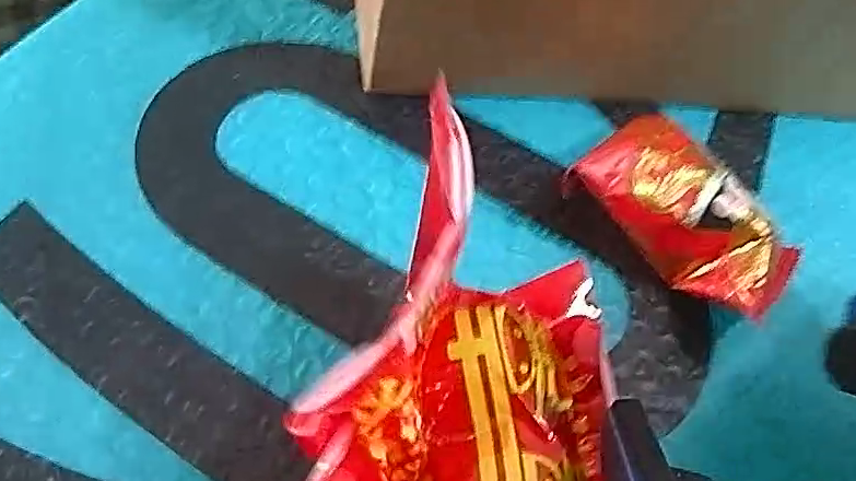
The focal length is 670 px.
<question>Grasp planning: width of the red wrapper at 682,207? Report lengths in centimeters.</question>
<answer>approx. 3.0 cm</answer>
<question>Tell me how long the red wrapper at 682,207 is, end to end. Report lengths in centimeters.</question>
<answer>approx. 5.8 cm</answer>
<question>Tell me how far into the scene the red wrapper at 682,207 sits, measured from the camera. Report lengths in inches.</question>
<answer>approx. 6.2 in</answer>
